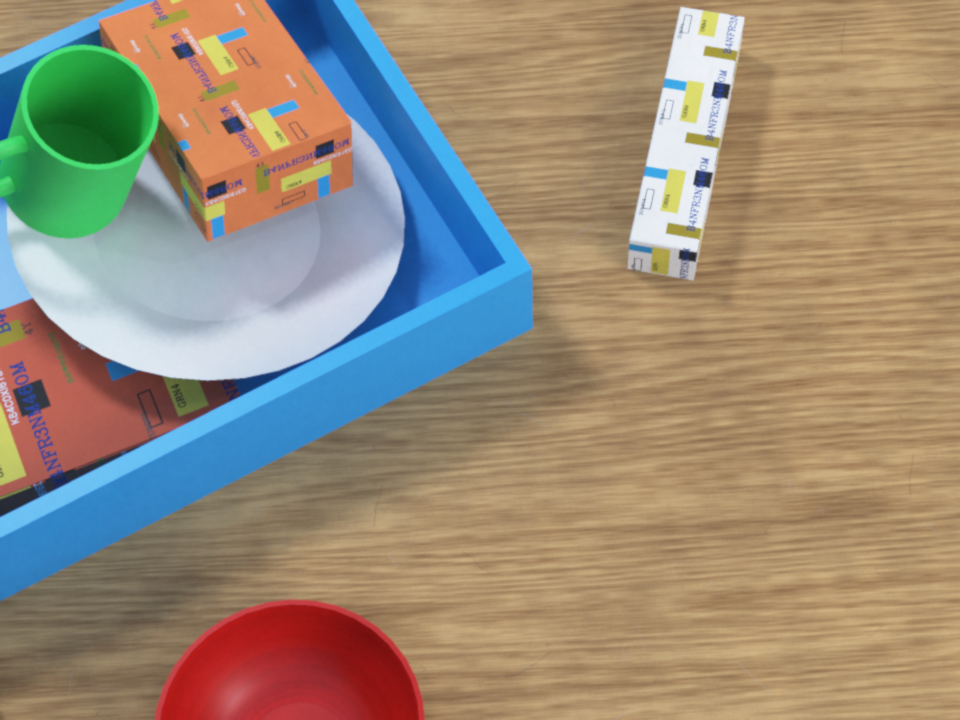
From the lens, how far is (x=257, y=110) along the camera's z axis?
127.8 cm

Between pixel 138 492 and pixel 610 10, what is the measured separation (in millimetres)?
469

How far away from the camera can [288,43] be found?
1314 mm

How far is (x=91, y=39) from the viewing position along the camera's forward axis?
134.8 centimetres

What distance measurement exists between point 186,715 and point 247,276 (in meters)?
0.282

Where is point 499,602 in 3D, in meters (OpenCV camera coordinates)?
(0.011, 0.141, 1.240)

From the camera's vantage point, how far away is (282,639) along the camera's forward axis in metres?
1.206

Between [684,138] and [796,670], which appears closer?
[796,670]

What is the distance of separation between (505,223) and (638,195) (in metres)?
0.088

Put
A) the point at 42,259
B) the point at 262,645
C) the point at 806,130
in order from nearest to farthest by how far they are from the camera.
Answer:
the point at 262,645 < the point at 42,259 < the point at 806,130

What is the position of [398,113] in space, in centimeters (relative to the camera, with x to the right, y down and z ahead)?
(-5.1, -15.4, 133.0)

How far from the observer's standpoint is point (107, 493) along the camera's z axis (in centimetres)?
120.9

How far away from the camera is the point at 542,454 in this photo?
1.282 metres

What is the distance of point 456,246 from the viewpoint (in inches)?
53.02

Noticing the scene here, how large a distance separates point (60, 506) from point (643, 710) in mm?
349

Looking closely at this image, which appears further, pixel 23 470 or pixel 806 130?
pixel 806 130

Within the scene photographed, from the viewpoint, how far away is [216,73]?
129.6 centimetres

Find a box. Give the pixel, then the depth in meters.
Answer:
(685, 144), 1.336 meters
